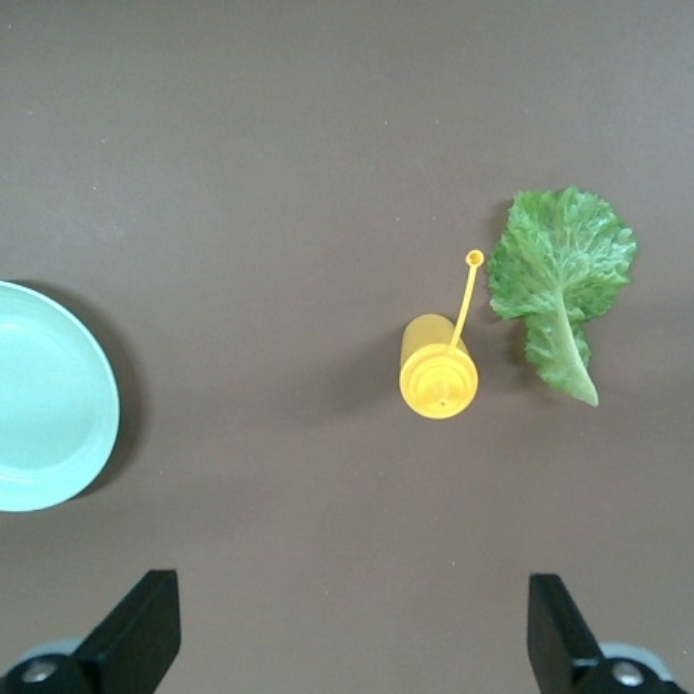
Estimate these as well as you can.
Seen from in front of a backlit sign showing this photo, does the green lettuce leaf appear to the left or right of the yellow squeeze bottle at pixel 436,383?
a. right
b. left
a

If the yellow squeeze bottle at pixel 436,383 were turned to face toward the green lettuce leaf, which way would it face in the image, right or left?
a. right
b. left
a

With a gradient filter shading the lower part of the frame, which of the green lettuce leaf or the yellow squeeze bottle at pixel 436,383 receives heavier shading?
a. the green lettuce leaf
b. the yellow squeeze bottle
b

